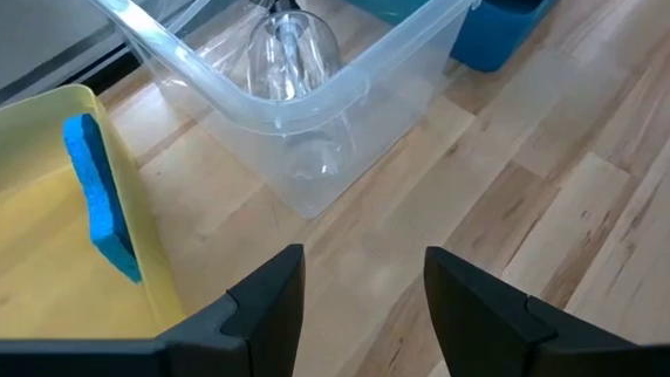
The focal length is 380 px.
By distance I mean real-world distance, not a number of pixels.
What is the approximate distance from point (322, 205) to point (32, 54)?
1.83 m

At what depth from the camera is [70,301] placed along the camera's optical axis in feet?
0.85

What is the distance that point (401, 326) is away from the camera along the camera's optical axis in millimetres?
248

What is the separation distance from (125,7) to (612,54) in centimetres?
40.4

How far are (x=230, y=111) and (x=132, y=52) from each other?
0.23 m

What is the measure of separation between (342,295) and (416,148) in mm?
136

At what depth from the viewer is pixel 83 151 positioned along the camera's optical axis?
236 millimetres

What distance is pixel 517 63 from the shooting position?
14.02 inches

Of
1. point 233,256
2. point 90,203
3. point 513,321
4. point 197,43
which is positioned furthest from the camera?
point 197,43

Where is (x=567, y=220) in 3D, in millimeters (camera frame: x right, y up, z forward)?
(174, -24, 281)

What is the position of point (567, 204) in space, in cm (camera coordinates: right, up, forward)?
(17.8, -1.2, 28.7)

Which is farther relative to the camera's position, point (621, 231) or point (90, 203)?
point (621, 231)

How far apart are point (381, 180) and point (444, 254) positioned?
203mm

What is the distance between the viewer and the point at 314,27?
11.38 inches

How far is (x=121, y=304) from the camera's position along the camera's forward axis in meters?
0.26

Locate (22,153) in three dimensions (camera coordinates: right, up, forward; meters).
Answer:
(-0.244, 0.027, 0.295)

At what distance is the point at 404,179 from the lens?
0.30m

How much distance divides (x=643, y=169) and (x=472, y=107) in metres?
0.14

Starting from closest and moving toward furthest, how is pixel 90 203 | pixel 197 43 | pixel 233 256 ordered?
1. pixel 90 203
2. pixel 233 256
3. pixel 197 43

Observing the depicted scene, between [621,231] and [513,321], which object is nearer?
[513,321]

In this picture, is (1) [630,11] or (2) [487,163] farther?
(1) [630,11]

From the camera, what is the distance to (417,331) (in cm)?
24.6

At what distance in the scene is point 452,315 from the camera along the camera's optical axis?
0.09 m
